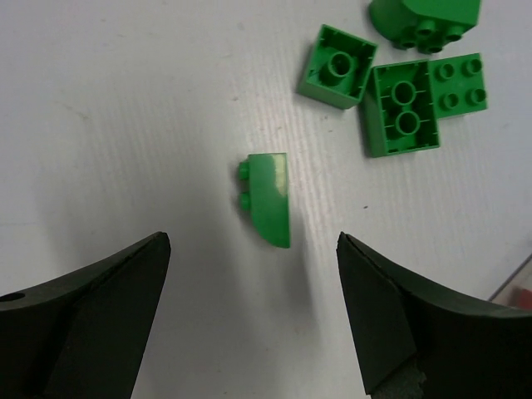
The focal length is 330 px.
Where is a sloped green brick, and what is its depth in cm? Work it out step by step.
Pixel: (270, 199)
Endpoints: (262, 154), (265, 239)
Size in the image = √((265 - 262)² + (239 - 154)²) = 85 px
Real size ≈ 4.2 cm
Depth = focal length × real size / size in the image = 330 × 4.2 / 85 = 16.3 cm
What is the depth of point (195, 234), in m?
0.188
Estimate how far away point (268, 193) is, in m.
0.160
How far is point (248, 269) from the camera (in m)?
0.193
